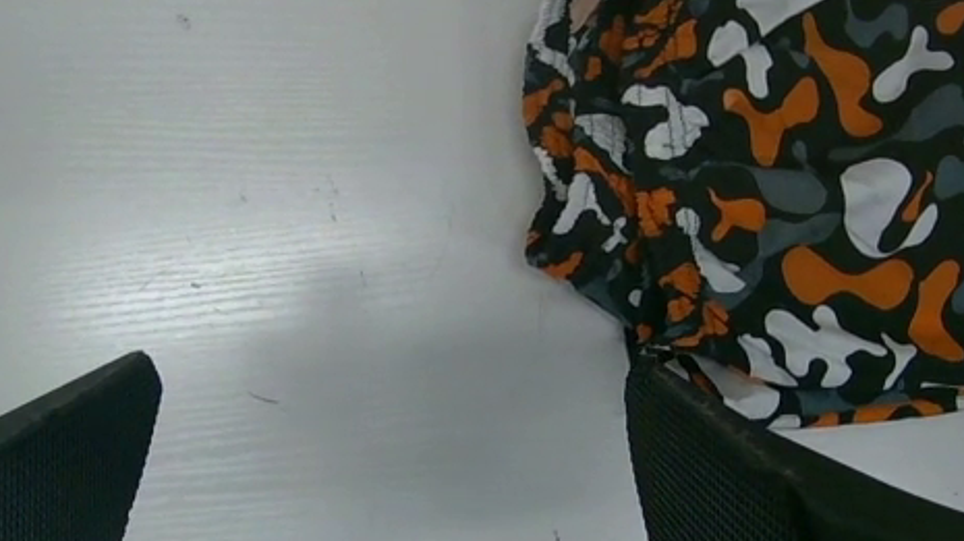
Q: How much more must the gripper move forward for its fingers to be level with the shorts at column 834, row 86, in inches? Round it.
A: 8 inches ahead.
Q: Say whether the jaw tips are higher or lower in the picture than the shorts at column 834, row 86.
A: The jaw tips are lower in the picture.
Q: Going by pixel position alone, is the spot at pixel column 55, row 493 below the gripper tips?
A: Yes.
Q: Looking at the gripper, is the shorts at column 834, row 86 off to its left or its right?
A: My answer: right.
